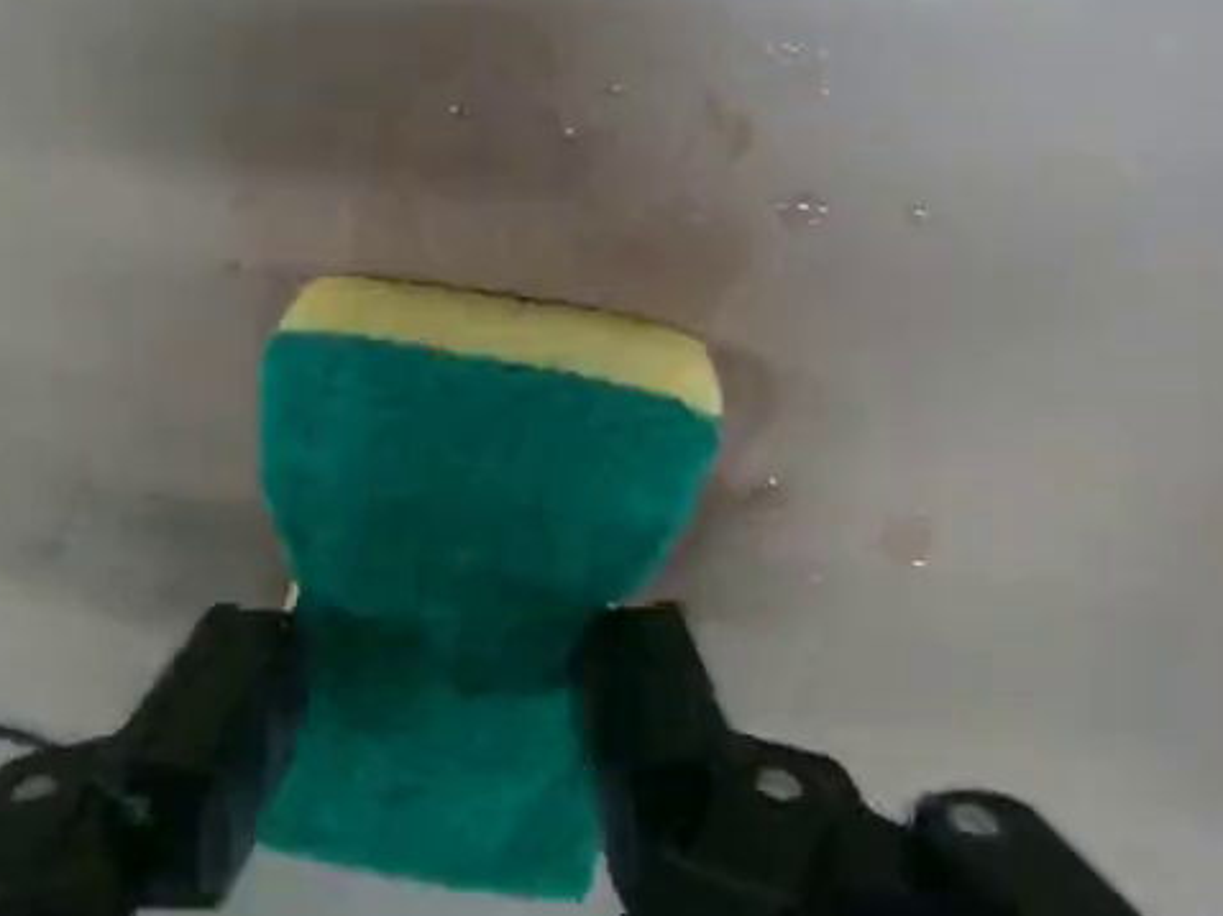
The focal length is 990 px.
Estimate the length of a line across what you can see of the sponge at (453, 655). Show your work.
True span ~ 10.2 cm
Endpoints: (422, 879), (505, 297)
Apparent span = sqrt((505 - 422)**2 + (879 - 297)**2) = 588 px
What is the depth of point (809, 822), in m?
0.094
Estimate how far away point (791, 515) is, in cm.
18.1
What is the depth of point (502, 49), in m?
0.152
